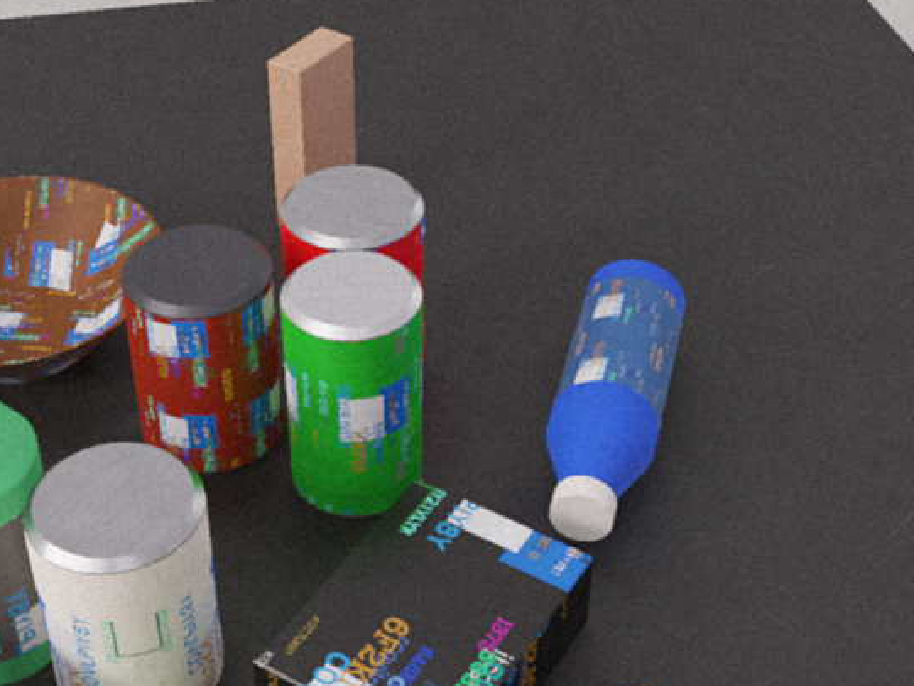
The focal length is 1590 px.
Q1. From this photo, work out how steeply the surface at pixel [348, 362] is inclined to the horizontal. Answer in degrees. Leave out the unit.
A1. 90

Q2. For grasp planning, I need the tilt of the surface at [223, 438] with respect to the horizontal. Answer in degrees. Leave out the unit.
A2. 90

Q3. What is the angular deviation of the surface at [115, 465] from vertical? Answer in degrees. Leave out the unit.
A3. 90

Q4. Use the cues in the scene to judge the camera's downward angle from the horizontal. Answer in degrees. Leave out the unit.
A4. 40

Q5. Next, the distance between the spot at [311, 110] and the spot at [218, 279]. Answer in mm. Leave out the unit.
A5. 195

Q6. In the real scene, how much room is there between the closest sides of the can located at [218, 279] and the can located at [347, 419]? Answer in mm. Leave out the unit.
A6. 14

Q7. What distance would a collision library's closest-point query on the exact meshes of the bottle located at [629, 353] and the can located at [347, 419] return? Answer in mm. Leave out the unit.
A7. 62

